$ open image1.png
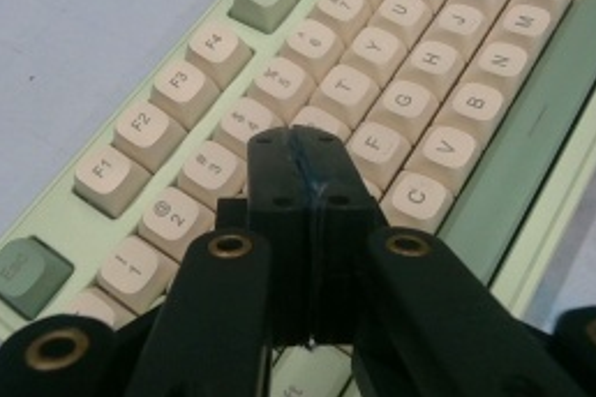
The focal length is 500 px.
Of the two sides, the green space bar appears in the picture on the right.
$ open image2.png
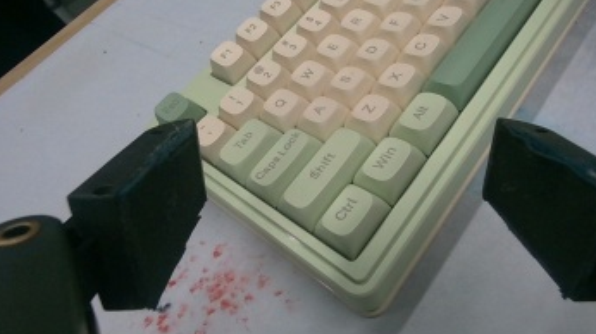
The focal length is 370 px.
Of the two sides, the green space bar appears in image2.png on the right.
